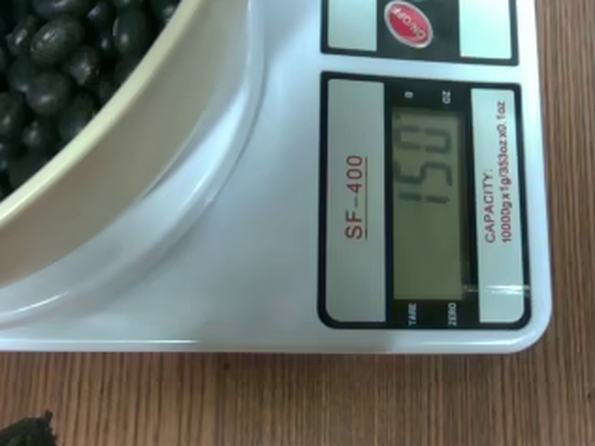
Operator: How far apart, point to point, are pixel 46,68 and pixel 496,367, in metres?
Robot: 0.135 metres
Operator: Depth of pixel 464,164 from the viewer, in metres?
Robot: 0.161 metres
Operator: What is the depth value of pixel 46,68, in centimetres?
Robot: 13.4 centimetres
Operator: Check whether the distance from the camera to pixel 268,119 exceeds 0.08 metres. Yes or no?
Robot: Yes
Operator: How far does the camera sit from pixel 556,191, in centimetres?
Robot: 17.6 centimetres
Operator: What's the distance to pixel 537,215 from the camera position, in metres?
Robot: 0.158 metres
